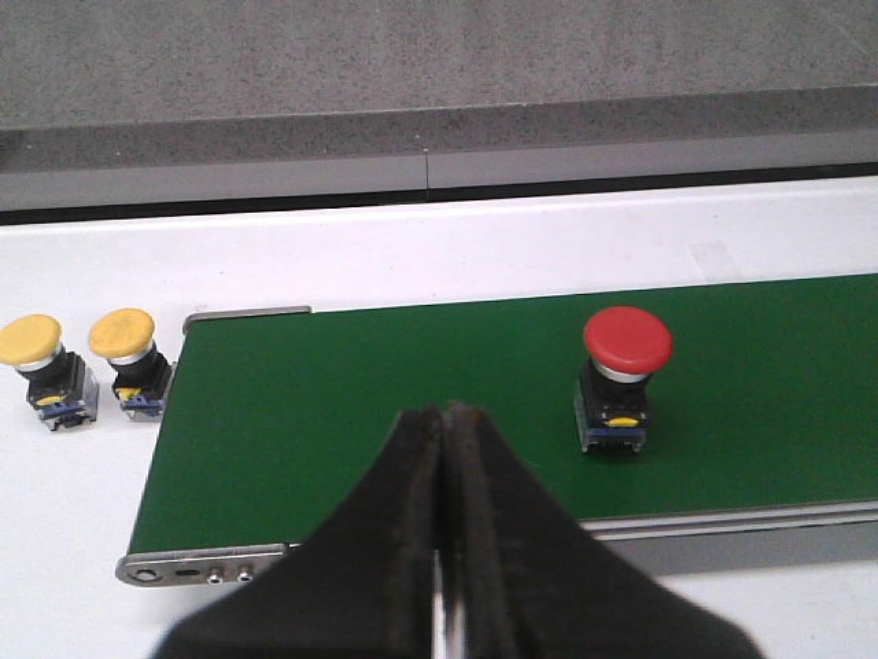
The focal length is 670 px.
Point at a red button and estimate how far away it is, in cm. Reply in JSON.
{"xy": [626, 337], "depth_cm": 31.4}
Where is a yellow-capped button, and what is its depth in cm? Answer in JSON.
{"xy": [32, 337], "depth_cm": 40.8}
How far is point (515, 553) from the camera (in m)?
0.072
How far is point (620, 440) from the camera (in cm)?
33.3
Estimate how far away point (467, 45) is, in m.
0.604
